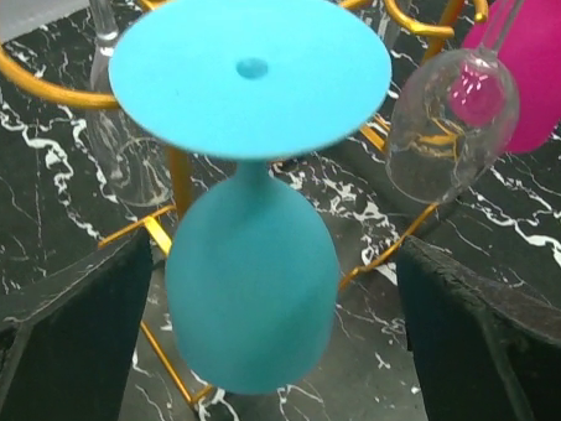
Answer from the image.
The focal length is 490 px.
Does pixel (342, 326) fall at a range of less than 80 centimetres from the camera? Reply YES or NO. YES
closest to cam between pixel (551, 369) and pixel (302, 294)? pixel (551, 369)
Between pixel (452, 391) and pixel (330, 35), how much farther out is the latter? 3.4 centimetres
Which of pixel (448, 164) and pixel (128, 229) is at the greater distance from the camera? pixel (128, 229)
Taking depth into account, what's the distance between pixel (448, 164) and pixel (128, 229)? 26.6 centimetres
